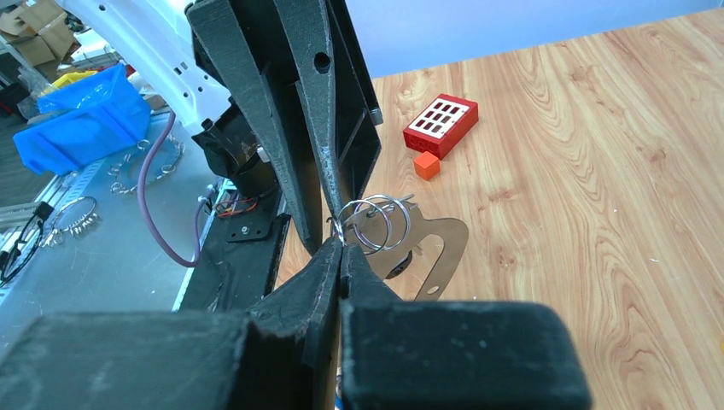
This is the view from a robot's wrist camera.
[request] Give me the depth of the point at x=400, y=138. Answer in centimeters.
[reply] 57.0 centimeters
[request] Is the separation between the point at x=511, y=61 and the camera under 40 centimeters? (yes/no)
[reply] no
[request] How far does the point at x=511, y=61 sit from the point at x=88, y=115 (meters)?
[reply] 0.801 meters
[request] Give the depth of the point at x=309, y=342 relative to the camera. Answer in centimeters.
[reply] 6.0 centimeters
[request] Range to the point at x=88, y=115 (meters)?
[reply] 0.713 meters
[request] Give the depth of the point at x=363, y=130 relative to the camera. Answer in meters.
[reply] 0.203 meters
